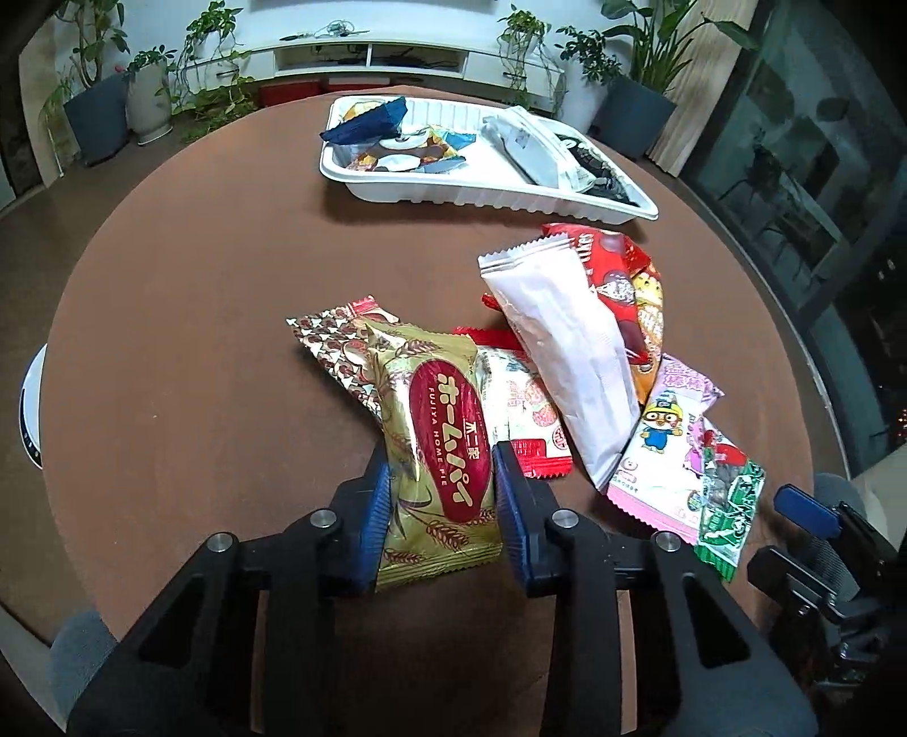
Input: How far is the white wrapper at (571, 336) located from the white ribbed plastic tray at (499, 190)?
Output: 13.7 cm
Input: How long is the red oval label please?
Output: 5.7 cm
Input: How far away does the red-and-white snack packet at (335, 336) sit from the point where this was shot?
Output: 15.4 cm
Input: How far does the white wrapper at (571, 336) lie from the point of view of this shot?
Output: 15.2 cm
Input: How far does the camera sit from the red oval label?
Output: 11.6 cm
